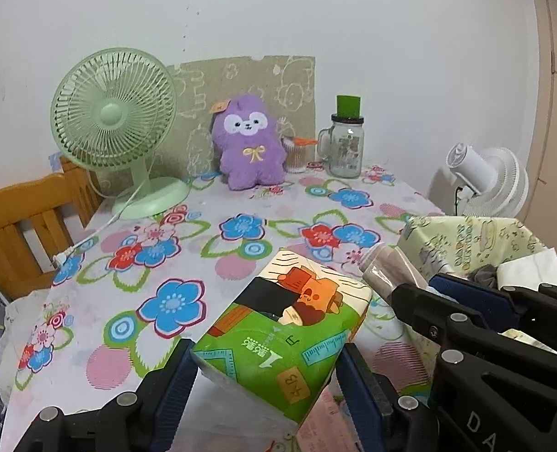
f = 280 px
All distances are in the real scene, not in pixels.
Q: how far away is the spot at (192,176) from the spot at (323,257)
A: Around 43cm.
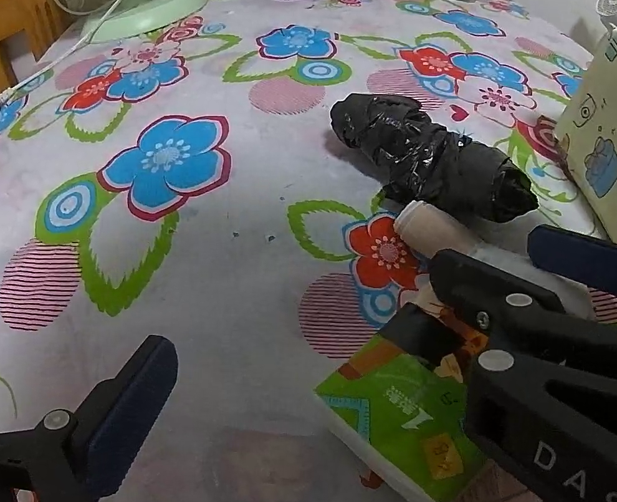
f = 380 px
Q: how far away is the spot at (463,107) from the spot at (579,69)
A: Around 22cm.
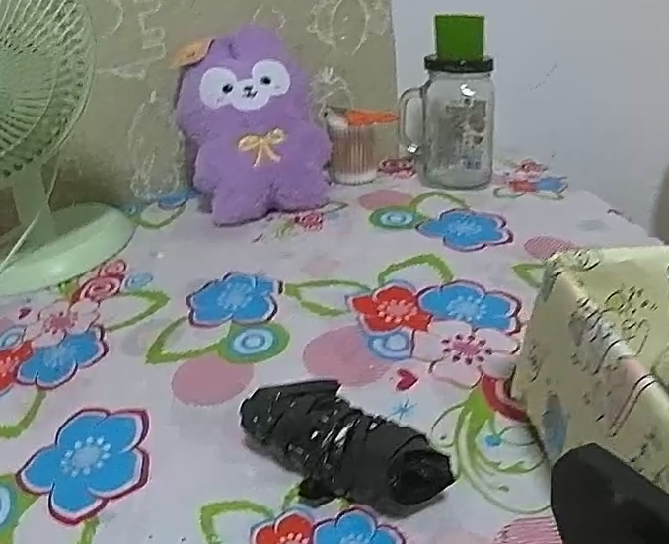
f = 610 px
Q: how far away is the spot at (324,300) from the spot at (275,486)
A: Around 18cm.
